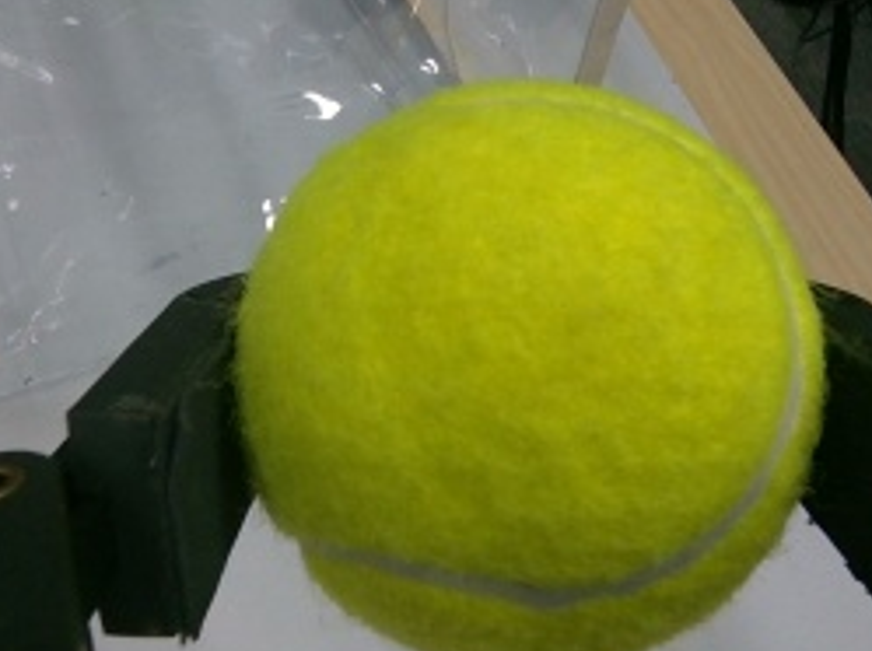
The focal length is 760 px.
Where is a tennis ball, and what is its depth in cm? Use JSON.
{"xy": [534, 376], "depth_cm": 6.8}
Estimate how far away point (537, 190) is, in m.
0.074
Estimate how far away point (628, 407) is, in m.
0.068
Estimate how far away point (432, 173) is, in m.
0.076
